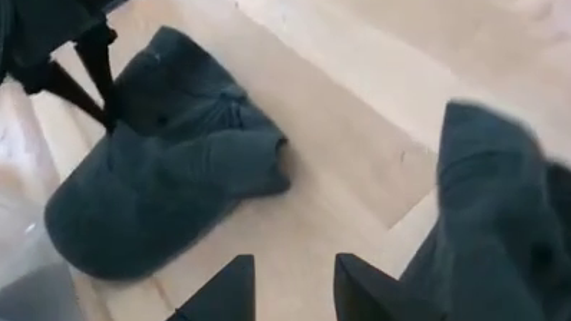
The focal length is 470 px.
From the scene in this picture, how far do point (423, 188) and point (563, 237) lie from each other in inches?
3.19

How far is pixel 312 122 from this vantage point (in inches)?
12.88

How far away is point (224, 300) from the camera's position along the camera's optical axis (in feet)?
0.25

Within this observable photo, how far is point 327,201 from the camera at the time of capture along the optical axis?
0.959 feet

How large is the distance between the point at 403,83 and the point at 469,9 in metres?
0.06

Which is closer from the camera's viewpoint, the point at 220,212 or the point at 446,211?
the point at 446,211

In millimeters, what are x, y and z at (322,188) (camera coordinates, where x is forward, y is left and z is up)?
(298, -23, -18)

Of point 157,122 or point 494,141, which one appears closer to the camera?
point 494,141

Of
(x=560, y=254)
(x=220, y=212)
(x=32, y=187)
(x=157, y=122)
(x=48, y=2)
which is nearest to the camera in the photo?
(x=560, y=254)

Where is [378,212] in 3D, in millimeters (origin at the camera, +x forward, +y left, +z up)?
(272, -53, -31)

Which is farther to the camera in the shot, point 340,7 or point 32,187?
point 32,187

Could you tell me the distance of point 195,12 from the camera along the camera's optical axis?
45.7 cm

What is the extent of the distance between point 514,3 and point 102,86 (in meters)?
0.28

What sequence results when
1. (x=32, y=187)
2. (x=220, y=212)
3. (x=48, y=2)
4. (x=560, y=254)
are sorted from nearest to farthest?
(x=560, y=254) → (x=48, y=2) → (x=220, y=212) → (x=32, y=187)

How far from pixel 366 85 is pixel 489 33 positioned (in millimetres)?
77

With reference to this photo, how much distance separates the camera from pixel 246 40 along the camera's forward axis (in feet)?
1.31

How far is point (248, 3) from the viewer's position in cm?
42.3

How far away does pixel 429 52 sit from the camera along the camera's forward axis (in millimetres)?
308

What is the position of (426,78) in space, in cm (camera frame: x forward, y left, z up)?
(30.0, -8.7, 5.0)

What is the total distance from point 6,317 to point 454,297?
1.259ft

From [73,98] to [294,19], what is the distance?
0.599 ft

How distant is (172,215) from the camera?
0.31 metres

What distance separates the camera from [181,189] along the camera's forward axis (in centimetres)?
30.5
